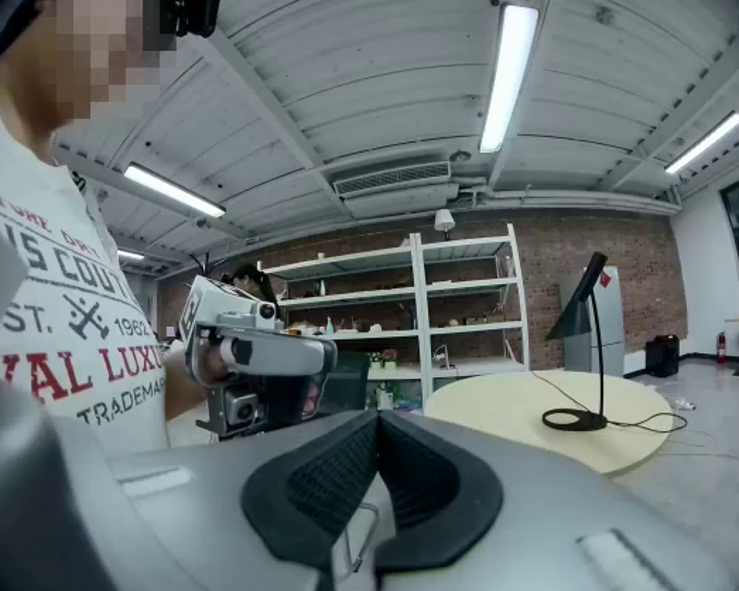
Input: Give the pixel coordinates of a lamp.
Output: x=578, y=313
